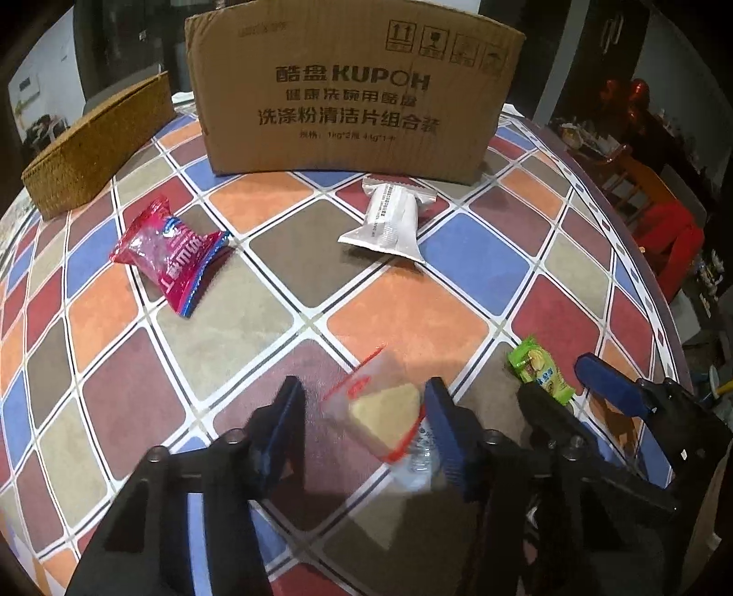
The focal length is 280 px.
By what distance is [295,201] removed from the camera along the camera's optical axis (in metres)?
0.190

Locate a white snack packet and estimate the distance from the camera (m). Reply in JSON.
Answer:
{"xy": [390, 220], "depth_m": 0.151}

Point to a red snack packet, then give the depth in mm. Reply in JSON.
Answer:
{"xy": [170, 250], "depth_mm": 130}

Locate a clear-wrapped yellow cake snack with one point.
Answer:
(387,420)

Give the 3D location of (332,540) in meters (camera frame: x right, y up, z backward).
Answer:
(-0.013, -0.097, -0.090)

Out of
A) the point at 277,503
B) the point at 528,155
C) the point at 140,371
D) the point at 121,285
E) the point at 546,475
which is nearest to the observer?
the point at 546,475

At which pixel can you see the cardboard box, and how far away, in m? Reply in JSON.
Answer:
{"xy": [353, 87], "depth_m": 0.145}

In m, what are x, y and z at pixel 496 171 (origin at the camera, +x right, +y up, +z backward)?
(0.141, 0.148, -0.247)

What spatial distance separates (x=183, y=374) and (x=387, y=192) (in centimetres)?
15.4

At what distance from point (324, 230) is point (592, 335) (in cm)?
20.4

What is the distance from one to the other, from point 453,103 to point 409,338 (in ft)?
0.546

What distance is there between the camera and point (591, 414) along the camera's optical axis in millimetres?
124

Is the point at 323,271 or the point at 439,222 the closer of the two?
the point at 323,271

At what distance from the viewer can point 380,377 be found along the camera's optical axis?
0.402 ft

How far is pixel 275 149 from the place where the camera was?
188mm

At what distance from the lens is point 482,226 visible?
0.638 ft

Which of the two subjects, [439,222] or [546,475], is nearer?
[546,475]

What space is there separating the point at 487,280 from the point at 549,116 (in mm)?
2580

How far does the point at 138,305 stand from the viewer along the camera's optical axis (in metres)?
0.138

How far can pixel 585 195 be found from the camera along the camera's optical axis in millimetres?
267

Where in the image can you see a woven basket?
(96, 142)

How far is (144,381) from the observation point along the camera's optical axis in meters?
0.115
